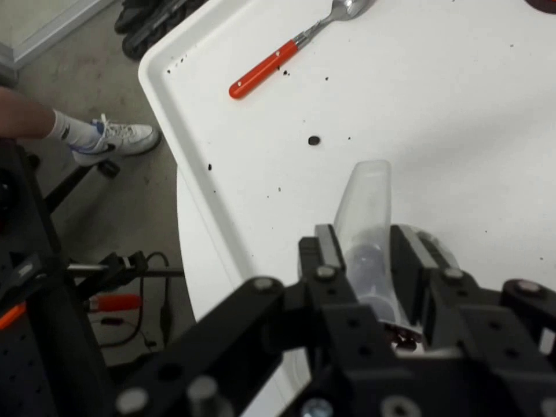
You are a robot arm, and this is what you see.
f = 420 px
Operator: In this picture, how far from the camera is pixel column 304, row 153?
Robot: about 41.7 centimeters
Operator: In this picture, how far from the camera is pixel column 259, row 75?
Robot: about 44.1 centimeters
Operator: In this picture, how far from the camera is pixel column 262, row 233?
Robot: about 42.0 centimeters
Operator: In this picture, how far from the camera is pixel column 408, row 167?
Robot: about 37.5 centimeters
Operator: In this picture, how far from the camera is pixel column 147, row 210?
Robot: about 137.5 centimeters
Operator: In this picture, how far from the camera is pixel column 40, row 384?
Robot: about 37.3 centimeters
